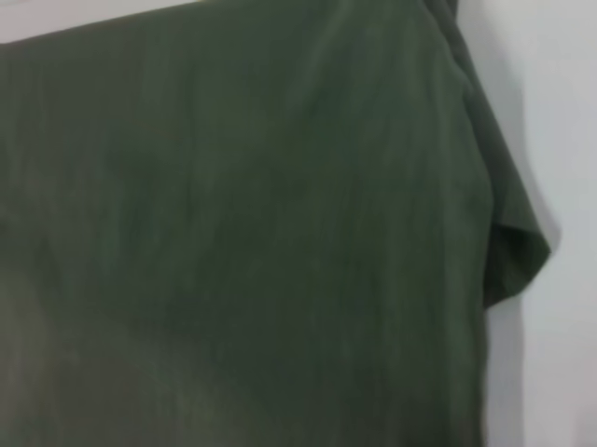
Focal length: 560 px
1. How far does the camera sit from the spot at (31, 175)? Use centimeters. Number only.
32.1
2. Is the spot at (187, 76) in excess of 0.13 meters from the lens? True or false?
true
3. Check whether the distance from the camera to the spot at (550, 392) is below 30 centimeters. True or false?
true
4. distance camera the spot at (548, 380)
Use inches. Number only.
8.1
